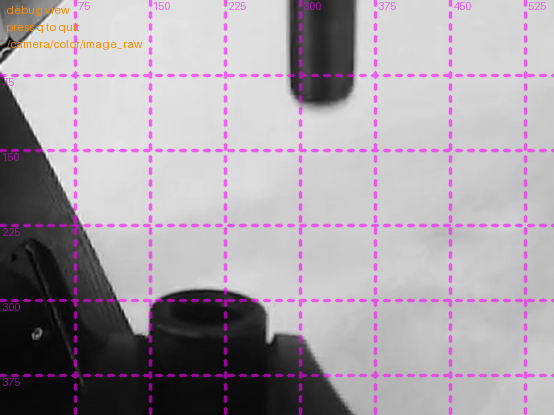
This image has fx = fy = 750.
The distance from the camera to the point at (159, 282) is 0.381 meters.
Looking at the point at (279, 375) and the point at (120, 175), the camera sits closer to the point at (279, 375).
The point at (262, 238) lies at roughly 0.369 meters from the camera.
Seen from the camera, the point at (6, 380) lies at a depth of 0.395 meters.
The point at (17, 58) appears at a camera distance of 0.505 meters.
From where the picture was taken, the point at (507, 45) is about 0.341 meters away.
